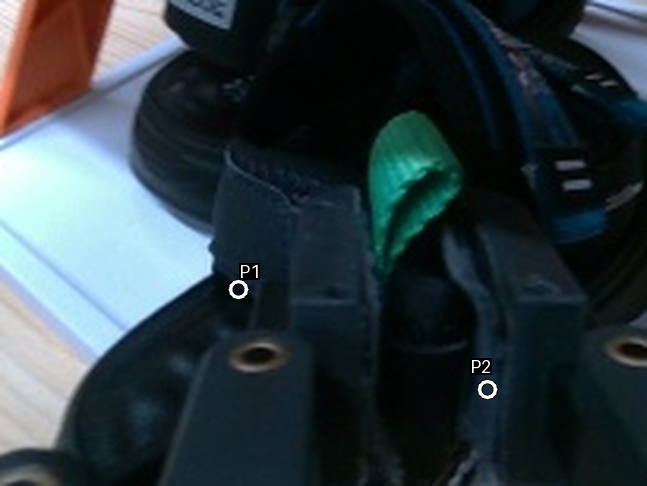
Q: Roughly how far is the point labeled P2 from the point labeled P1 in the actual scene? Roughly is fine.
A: About 7 centimetres.
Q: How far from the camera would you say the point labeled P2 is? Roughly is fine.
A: About 8 centimetres.
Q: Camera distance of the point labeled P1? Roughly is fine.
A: About 14 centimetres.
